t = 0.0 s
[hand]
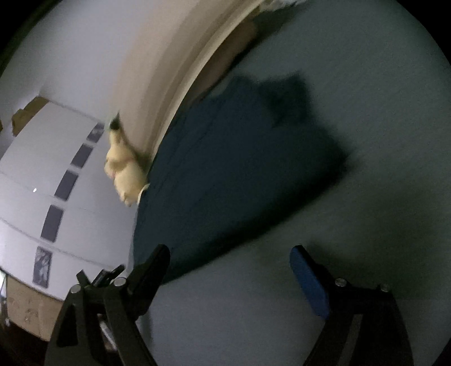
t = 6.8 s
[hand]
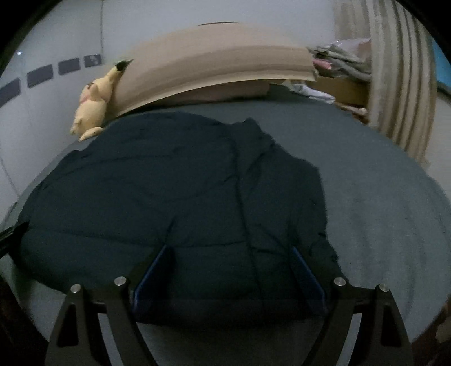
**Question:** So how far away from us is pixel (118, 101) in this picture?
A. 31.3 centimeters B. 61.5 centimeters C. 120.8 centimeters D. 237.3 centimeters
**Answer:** B.

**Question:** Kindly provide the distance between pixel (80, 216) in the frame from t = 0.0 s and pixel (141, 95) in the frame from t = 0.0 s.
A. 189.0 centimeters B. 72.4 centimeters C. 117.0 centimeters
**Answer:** C.

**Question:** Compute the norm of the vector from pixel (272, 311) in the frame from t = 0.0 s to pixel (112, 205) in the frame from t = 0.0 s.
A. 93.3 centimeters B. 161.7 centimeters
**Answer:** B.

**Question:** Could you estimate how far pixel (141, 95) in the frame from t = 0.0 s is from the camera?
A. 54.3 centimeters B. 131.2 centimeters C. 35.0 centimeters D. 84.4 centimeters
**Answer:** A.

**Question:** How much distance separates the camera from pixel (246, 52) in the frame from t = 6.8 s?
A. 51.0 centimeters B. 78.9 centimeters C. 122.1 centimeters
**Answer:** A.

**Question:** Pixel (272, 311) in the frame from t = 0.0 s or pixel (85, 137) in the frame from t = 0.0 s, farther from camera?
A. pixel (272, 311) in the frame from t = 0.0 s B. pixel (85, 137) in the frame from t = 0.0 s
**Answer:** B.

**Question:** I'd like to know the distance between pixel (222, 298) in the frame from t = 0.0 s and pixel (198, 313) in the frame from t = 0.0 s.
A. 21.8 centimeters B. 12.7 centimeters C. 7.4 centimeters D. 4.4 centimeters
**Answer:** D.

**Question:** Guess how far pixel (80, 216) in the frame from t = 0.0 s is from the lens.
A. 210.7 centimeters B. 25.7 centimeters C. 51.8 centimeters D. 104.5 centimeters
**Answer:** D.

